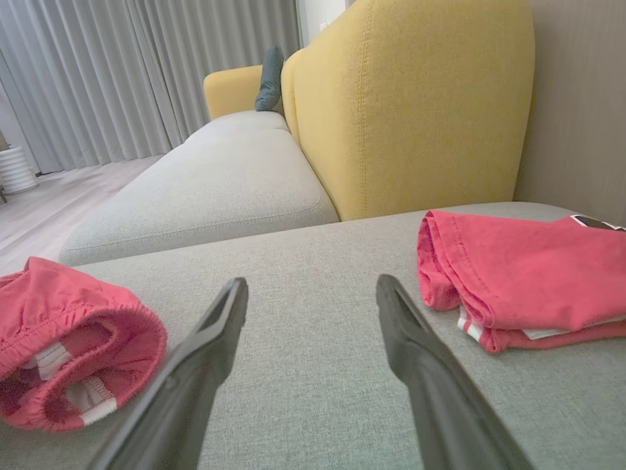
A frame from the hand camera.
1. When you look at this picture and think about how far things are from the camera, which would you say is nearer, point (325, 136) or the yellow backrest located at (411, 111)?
yellow backrest located at (411, 111)
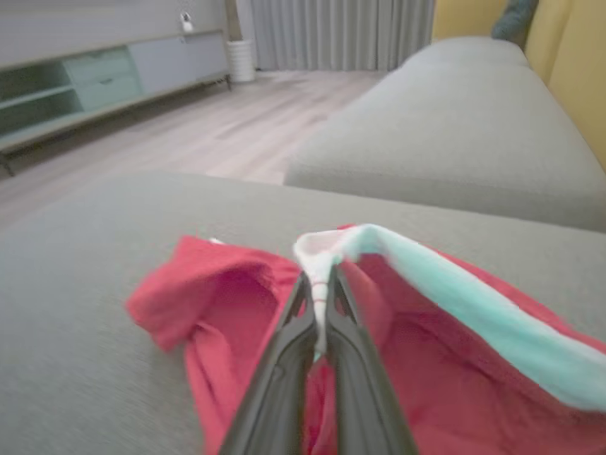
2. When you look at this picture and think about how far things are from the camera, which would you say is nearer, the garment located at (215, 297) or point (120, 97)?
garment located at (215, 297)
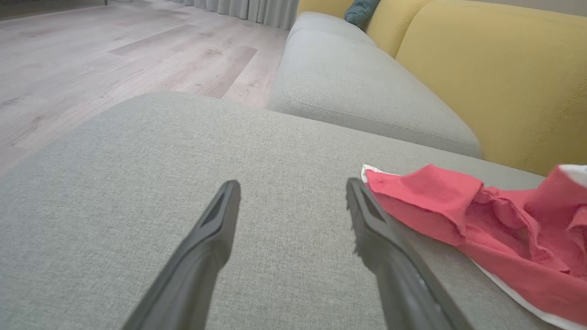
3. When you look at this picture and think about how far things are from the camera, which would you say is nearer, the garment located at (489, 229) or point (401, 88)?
garment located at (489, 229)
